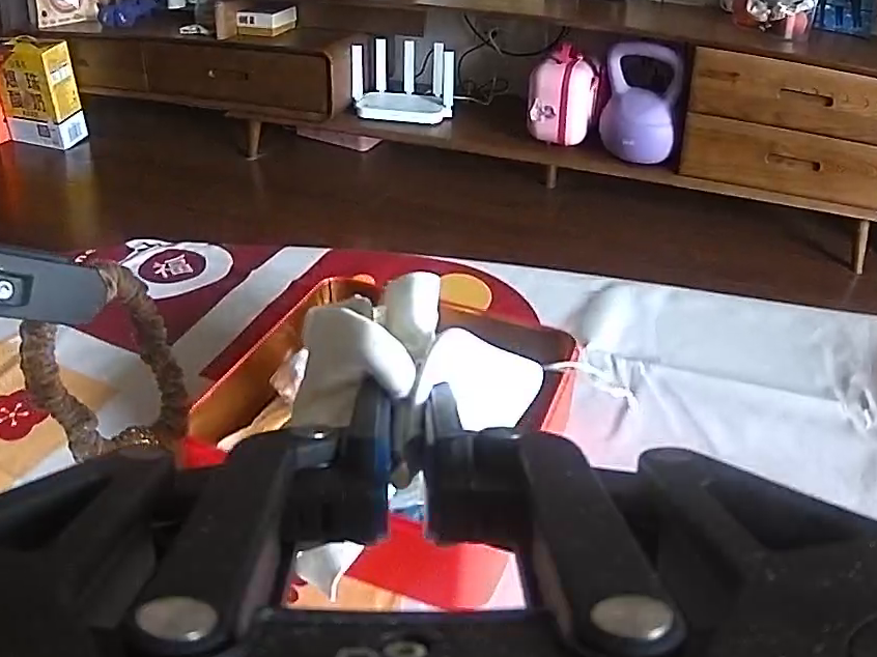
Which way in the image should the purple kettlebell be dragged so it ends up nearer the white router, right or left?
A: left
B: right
A: left

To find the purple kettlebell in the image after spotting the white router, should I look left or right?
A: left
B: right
B: right

